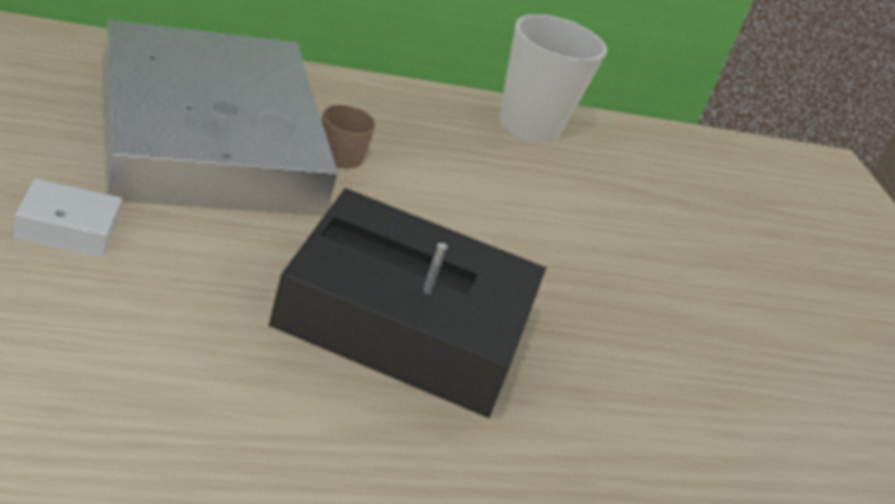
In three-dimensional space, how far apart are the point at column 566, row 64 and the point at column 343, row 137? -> 22.9 cm.
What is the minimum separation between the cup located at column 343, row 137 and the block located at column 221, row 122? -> 0.5 cm.
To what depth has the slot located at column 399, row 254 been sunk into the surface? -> 0.8 cm.
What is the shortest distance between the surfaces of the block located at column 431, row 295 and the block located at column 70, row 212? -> 12.9 cm.
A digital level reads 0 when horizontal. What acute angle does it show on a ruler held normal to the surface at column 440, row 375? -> 0°.
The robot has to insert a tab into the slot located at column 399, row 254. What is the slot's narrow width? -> 2.9 cm.
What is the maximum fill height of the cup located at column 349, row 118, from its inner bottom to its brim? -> 3.2 cm.
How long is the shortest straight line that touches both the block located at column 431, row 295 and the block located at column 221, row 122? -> 2.5 cm.
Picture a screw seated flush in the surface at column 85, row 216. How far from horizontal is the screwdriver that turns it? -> 90°.
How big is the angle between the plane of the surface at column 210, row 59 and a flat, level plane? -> 0°.
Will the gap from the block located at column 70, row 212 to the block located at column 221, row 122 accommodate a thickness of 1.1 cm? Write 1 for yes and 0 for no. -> 1
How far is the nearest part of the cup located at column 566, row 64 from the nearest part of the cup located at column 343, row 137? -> 16.7 cm.
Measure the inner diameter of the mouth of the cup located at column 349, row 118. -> 4.5 cm.
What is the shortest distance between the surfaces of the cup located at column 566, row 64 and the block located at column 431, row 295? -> 25.9 cm.
